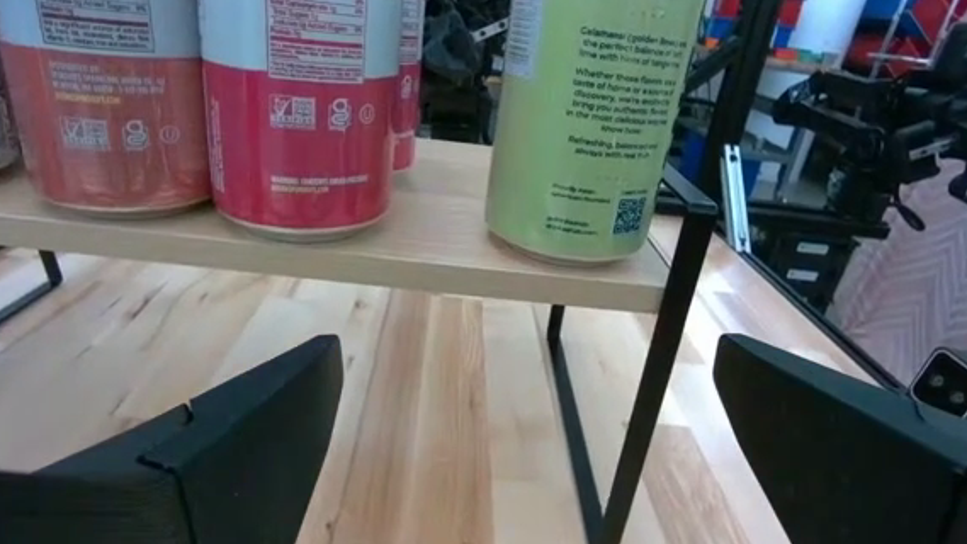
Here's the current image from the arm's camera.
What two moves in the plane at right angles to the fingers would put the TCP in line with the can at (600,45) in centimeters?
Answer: 2.9 cm right, 6.2 cm up
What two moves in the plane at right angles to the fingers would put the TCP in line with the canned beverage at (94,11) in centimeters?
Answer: 13.0 cm left, 7.2 cm up
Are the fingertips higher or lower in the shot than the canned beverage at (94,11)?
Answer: lower
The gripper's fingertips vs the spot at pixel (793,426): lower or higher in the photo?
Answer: higher
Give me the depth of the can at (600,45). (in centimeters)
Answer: 17.5 cm
